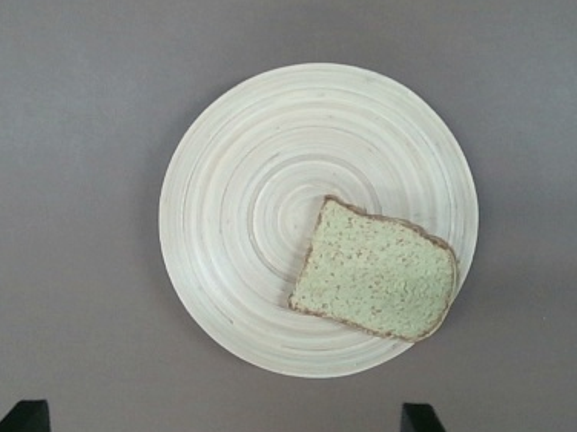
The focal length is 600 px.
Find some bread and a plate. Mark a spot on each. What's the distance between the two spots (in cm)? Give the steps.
Bread: pixel (382, 276), depth ≈ 56.9 cm
Plate: pixel (300, 134), depth ≈ 58.1 cm
Gap in the image plane ≈ 15.9 cm
Depth gap = 58.1 − 56.9 = 1.2 cm
Total distance = √(gap in the image plane² + depth gap²) = √(15.9² + 1.2²) = 15.9 cm
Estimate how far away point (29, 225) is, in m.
0.61
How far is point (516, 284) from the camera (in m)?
0.61
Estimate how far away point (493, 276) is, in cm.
61.4
